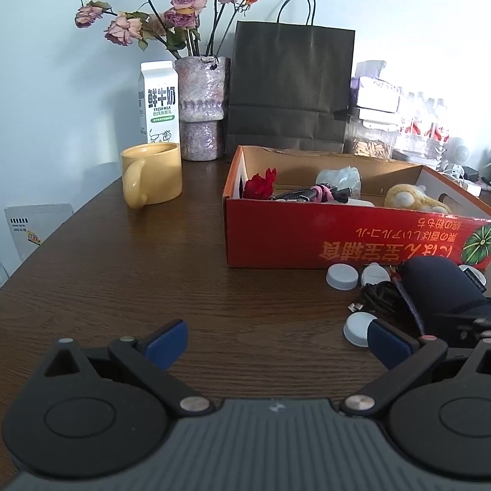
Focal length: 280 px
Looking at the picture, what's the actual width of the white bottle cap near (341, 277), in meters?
Around 0.029 m across.

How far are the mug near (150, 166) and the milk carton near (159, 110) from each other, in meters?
Close to 0.217 m.

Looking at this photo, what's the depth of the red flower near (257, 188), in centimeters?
33.1 cm, roughly.

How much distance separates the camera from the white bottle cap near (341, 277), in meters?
The white bottle cap near (341, 277) sits about 0.252 m away.

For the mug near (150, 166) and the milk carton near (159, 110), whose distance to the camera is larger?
The milk carton is the more distant one.

